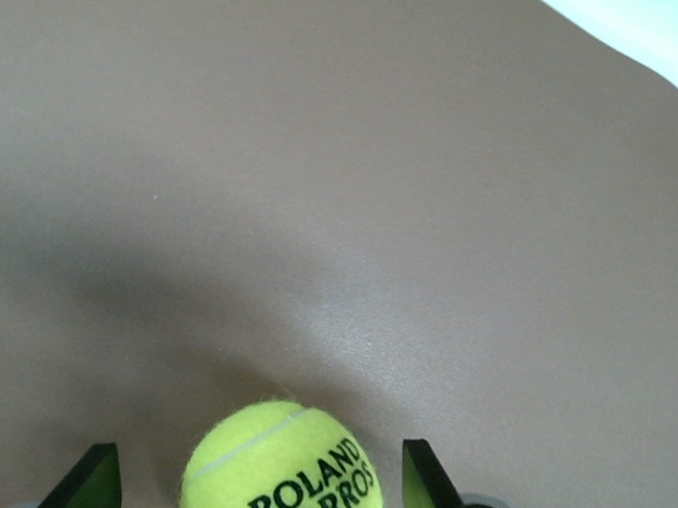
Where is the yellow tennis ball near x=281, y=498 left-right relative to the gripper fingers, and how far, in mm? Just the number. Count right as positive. 7
